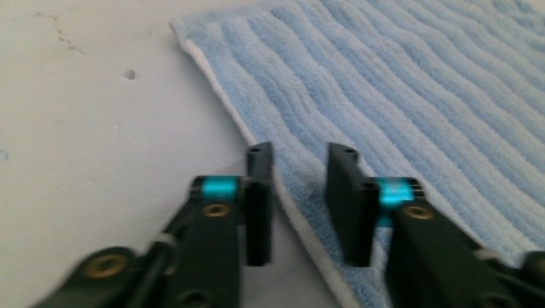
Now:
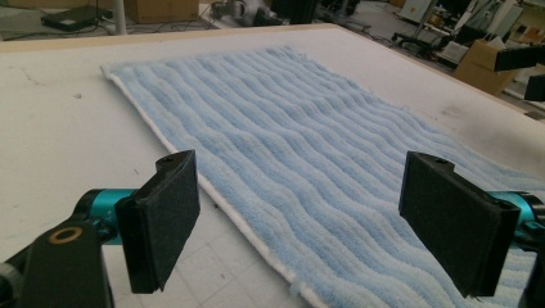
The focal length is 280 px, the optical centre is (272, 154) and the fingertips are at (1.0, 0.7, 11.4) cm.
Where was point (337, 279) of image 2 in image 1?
out of view
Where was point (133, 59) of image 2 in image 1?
[219, 5]
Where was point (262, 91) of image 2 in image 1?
[439, 70]
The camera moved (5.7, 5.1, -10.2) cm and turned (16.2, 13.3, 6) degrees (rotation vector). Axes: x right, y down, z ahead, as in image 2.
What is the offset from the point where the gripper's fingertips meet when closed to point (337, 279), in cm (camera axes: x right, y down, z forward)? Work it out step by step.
Same point in image 1: out of view, so can't triangulate
Estimated depth ≈ 15.2 cm
Right of the camera = (x - centre x) * depth / focal length = (337 - 272) * 15.2 / 280 = 3.5 cm
Down from the camera = (y - centre y) * depth / focal length = (279 - 154) * 15.2 / 280 = 6.8 cm
From the fingertips = (right, down, depth) - fingertips = (3.5, 6.8, 15.2) - (1.0, 0.7, 11.4) = (2.5, 6.1, 3.8) cm
Is that point where the fingertips would close? no
